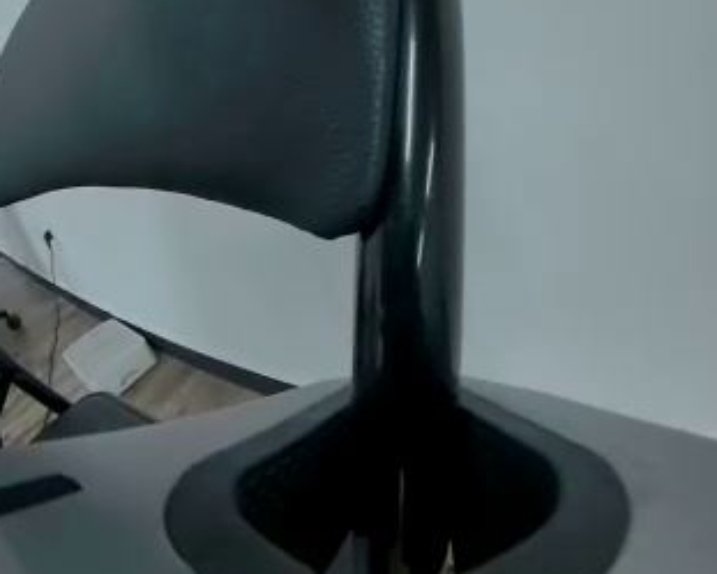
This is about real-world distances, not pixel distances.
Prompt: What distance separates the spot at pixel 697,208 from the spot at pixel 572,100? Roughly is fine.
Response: 162 mm

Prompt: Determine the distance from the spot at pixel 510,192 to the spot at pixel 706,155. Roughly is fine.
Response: 189 mm

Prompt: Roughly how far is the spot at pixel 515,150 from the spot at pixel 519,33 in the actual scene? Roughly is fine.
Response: 106 mm

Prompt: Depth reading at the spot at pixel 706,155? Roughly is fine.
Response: 203 mm

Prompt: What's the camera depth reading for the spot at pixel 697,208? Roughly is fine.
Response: 231 mm

